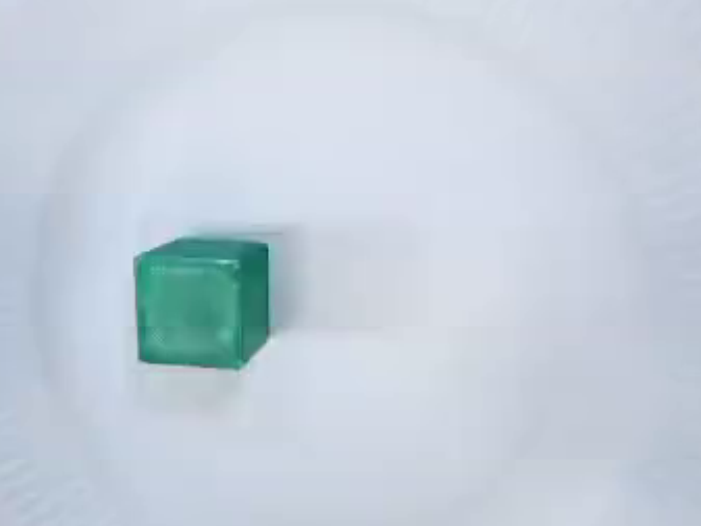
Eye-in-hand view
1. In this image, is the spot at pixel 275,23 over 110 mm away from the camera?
yes
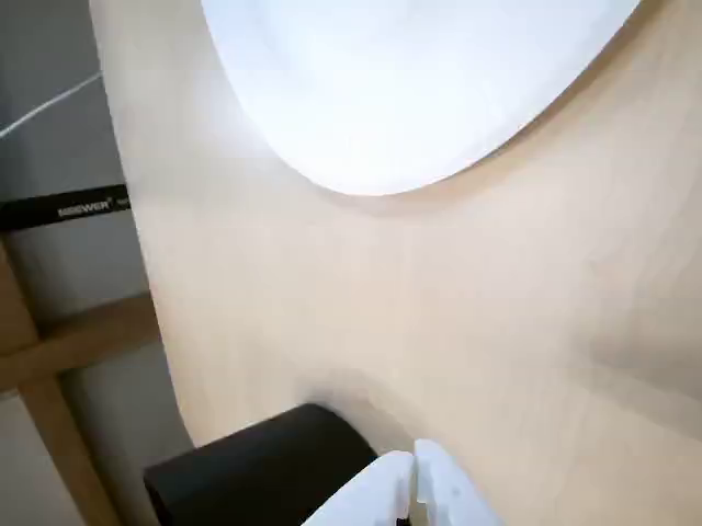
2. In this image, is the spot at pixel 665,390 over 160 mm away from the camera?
no
